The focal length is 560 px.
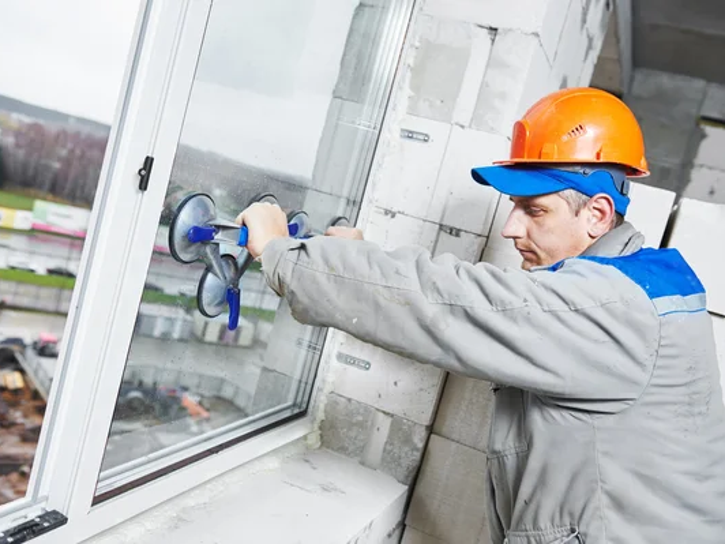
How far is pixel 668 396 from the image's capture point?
3.46 ft

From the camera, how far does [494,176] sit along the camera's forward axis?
1250mm

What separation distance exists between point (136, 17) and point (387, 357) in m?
1.21

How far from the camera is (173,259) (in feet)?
3.91

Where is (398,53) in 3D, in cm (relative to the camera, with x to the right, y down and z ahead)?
(12, -69, 177)

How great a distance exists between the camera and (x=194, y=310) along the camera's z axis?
1.32 metres

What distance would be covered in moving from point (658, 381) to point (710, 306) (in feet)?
2.41

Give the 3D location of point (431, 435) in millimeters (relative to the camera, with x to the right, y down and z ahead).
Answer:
(227, 537, 1832)

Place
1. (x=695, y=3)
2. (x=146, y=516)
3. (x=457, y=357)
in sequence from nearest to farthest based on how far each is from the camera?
(x=457, y=357), (x=146, y=516), (x=695, y=3)

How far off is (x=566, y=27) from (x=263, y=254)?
5.13 ft

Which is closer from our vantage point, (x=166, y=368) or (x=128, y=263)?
(x=128, y=263)

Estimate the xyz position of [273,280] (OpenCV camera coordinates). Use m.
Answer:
(-0.16, 0.01, 1.01)

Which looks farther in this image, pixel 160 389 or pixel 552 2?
pixel 552 2

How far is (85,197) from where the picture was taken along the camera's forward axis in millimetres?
992

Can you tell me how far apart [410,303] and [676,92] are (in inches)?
202

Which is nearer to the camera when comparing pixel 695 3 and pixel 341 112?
pixel 341 112

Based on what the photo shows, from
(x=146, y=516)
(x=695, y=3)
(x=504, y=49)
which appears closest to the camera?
(x=146, y=516)

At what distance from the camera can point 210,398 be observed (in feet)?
4.79

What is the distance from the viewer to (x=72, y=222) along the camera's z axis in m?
0.99

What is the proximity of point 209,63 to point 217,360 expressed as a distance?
2.40ft

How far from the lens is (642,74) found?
4990 millimetres

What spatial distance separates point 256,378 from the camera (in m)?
1.66

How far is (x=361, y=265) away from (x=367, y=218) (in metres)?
0.88
